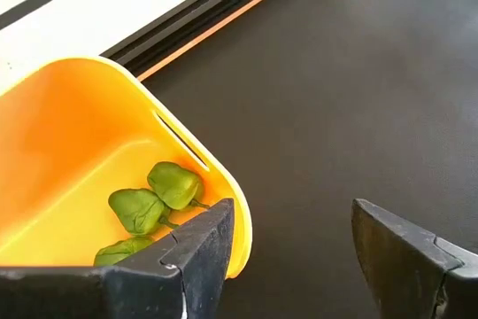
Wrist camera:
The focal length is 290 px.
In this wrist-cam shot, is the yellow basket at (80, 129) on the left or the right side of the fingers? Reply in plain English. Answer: Left for the yellow basket.
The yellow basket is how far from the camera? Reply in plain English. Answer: The yellow basket sits about 18.8 cm away.
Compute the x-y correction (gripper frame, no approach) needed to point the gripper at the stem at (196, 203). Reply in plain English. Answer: Shift 5.9 cm left and 3.6 cm down.
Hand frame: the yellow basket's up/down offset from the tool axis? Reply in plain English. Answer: Estimate: 1.1 cm up.
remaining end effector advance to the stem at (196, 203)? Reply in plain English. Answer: 7.5 cm along the approach axis.
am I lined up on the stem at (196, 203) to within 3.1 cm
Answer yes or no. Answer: no
